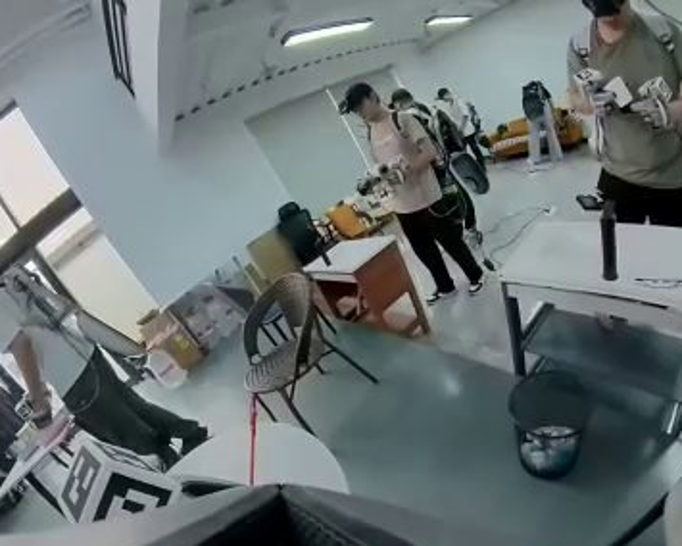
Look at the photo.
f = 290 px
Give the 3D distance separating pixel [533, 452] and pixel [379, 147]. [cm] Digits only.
195
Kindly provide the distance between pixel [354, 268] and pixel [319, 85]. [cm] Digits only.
415
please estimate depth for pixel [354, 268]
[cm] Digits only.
175
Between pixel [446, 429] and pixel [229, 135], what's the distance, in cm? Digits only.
421
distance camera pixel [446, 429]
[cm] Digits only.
105
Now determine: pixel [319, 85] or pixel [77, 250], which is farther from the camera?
pixel [319, 85]
